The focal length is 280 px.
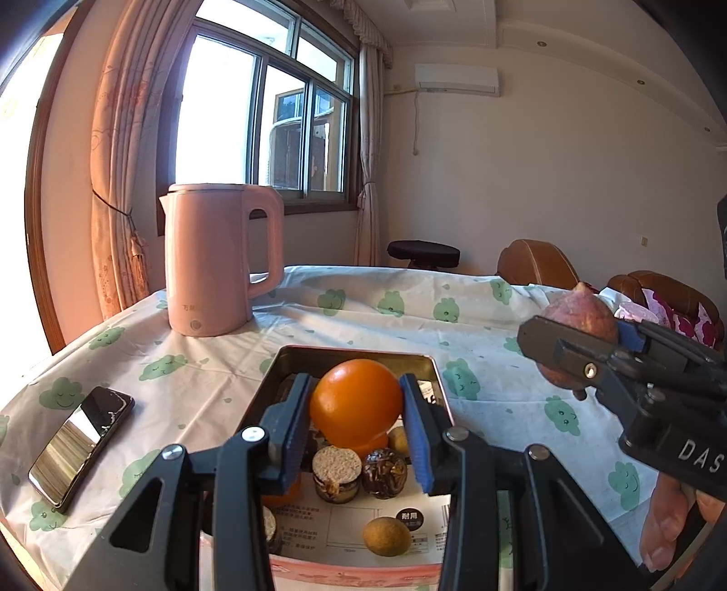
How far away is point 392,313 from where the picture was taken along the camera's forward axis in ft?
1.41

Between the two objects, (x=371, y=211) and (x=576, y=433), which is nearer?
(x=576, y=433)

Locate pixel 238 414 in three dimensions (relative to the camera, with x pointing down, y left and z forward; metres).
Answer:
(0.095, 0.108, 0.228)

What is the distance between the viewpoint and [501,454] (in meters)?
0.07

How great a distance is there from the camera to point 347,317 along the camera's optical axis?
0.42m

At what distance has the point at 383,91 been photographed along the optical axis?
2075mm

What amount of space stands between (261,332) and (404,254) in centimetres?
185.0

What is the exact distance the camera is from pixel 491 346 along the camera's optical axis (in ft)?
1.23

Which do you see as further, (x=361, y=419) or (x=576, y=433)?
(x=576, y=433)

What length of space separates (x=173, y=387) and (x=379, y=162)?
2502 millimetres

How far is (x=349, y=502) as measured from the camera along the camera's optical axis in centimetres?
15.8

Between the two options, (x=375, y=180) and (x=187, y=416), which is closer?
(x=187, y=416)

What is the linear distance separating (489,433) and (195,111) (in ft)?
4.82

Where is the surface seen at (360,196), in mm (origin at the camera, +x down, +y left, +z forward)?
(-1007, -41, 2290)

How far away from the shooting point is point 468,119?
76.33 inches

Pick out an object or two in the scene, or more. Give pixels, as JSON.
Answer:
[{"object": "tin tray", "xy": [355, 353]}]

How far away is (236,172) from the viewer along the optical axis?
4.052ft

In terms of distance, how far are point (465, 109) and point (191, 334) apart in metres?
2.74
